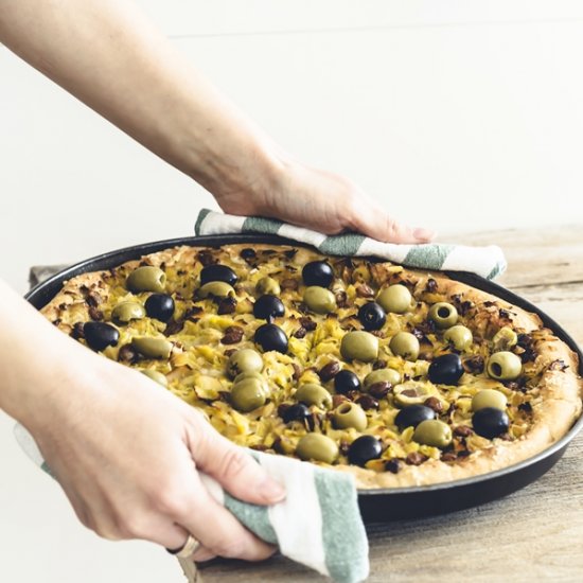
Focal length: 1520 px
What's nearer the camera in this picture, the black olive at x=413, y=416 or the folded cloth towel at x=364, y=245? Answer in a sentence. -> Of the two, the black olive at x=413, y=416 and the folded cloth towel at x=364, y=245, the one nearest the camera is the black olive.
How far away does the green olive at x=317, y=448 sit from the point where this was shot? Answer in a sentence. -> From the look of it, the green olive at x=317, y=448 is 81.3 cm from the camera.
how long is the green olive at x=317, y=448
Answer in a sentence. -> Lengthwise, the green olive at x=317, y=448 comes in at around 2.2 cm.
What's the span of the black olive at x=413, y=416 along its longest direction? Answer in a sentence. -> The length of the black olive at x=413, y=416 is about 2.2 cm.
